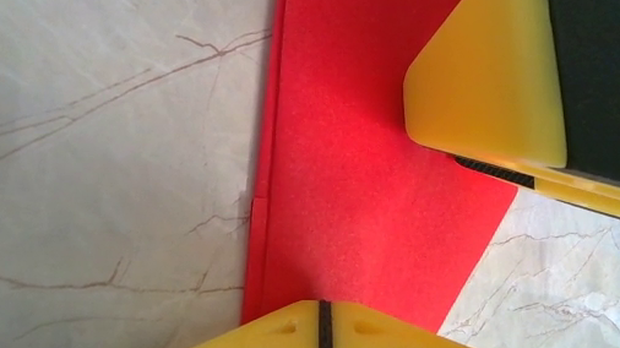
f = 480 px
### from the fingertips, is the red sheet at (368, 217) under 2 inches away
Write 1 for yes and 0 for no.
1

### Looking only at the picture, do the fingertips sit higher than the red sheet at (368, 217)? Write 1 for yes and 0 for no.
0

